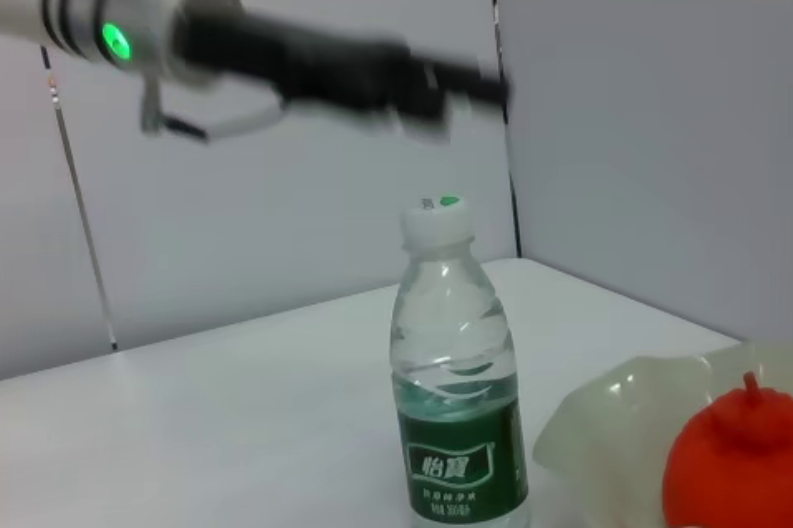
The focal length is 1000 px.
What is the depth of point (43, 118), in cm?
81.4
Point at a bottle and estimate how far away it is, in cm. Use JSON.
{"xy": [459, 398], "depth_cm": 45.3}
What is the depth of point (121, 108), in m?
0.834
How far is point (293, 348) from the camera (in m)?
0.832
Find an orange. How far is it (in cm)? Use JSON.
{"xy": [760, 470], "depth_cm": 44.6}
